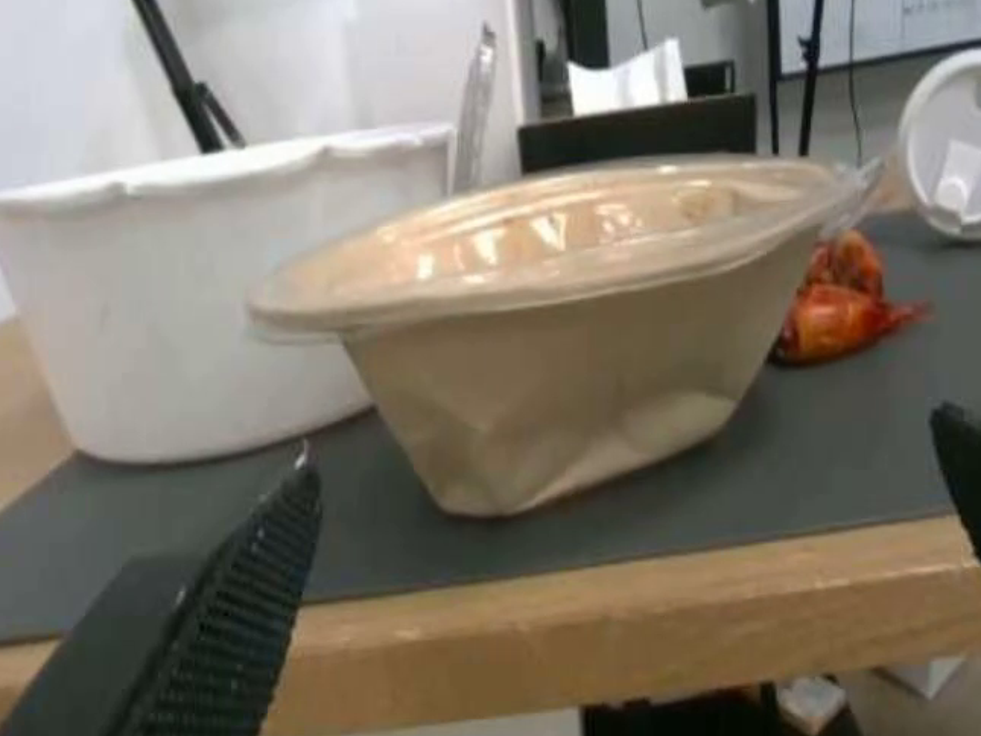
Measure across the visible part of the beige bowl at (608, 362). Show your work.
Actual size ≈ 11.4 cm
Opposite edges: (540, 175), (647, 466)
Size in the image = √((647 - 540)² + (466 - 175)²) = 310 px
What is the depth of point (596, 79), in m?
0.759
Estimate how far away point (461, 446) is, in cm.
21.8
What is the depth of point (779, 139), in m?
2.596
